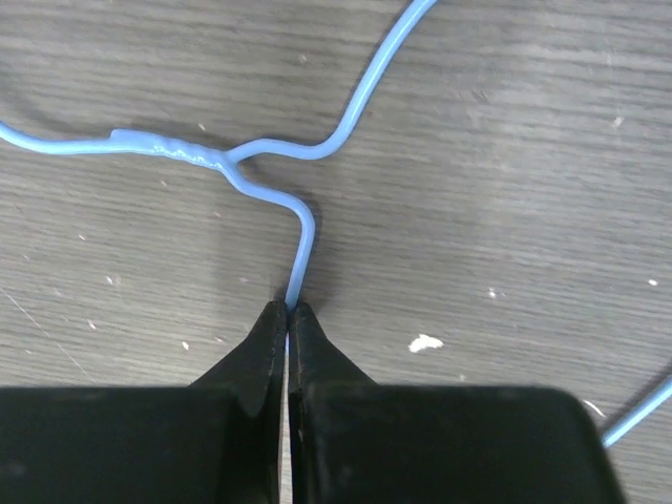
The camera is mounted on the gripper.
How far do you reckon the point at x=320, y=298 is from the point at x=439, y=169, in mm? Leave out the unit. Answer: 54
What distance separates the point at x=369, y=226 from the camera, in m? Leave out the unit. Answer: 0.134
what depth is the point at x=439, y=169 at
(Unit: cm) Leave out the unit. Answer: 12.5
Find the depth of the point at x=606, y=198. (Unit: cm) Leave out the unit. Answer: 12.8
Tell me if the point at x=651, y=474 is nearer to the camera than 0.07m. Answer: no
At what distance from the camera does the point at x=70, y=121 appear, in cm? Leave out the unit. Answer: 12.1
